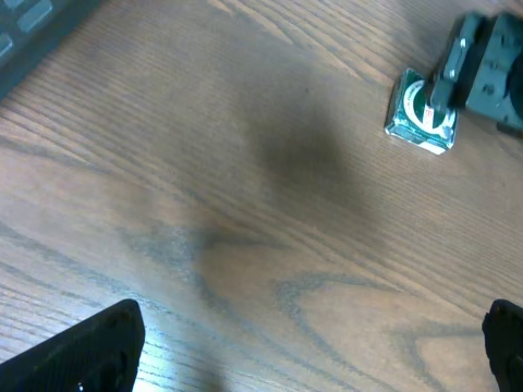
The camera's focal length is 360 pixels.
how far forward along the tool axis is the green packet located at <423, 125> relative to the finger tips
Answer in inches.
~9.7 in.
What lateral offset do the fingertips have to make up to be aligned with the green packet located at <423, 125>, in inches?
Right 4.0 in.
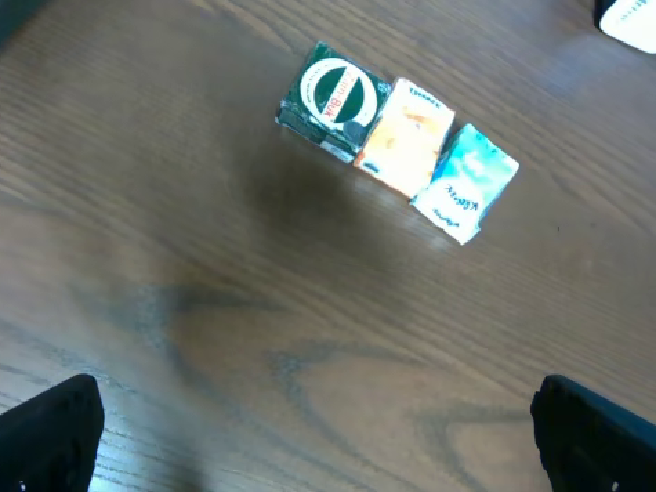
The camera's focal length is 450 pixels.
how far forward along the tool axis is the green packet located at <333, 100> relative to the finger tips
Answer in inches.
~9.7 in.
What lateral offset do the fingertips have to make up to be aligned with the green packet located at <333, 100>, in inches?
Right 0.5 in.
